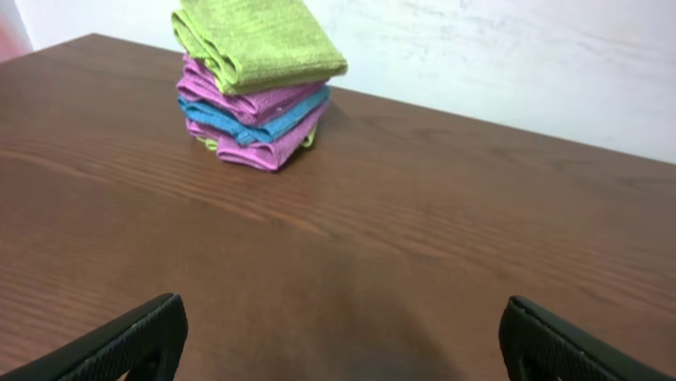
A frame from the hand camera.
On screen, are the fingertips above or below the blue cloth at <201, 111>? below
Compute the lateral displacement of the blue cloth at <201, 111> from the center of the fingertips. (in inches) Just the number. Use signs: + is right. -5.8
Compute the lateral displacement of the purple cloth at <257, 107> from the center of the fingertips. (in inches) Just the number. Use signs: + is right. -3.2
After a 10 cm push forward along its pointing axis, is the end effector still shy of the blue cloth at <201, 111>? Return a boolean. true
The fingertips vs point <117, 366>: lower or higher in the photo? higher
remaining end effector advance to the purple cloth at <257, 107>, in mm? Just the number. 260
